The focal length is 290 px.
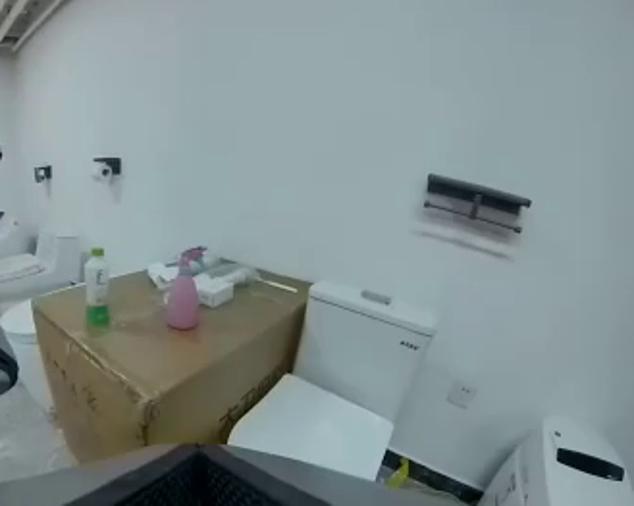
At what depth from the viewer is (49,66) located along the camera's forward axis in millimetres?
1688

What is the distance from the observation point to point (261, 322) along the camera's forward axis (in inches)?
30.55

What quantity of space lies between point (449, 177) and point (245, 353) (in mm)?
737

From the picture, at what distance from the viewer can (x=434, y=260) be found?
3.276ft

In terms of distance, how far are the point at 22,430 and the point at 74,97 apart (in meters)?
2.293

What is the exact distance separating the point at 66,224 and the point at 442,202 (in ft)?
8.408

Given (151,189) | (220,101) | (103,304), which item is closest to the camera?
(103,304)

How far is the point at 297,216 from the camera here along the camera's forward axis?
114.5 centimetres

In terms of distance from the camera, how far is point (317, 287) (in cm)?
90.1

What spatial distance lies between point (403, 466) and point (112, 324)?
4.133 feet

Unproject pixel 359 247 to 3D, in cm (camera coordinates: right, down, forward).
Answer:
(14.8, -2.1, 107.9)

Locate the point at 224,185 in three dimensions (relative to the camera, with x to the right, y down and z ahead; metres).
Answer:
(-0.389, -0.307, 1.243)

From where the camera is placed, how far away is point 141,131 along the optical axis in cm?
138.1

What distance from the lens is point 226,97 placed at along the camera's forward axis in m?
1.178

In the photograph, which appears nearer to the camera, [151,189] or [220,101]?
[220,101]

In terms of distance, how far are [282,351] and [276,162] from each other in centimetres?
71.4

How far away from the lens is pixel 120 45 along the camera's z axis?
1357mm

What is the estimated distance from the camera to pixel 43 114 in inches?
70.58

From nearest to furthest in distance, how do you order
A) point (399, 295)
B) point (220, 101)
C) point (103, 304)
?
point (103, 304) < point (399, 295) < point (220, 101)

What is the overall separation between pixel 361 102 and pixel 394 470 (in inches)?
56.28

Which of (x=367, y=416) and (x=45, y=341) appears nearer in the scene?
(x=45, y=341)

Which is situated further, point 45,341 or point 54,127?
point 54,127

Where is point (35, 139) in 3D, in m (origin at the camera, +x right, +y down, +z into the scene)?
(-2.549, -1.282, 1.898)
